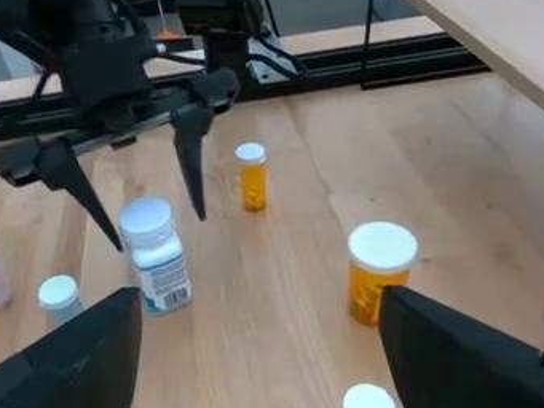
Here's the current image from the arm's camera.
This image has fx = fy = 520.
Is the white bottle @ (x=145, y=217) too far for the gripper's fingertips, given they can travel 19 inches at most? no
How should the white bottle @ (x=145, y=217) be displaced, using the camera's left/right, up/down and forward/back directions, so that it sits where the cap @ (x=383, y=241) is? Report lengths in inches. 6.4 inches right; 0.6 inches down; 0.8 inches back
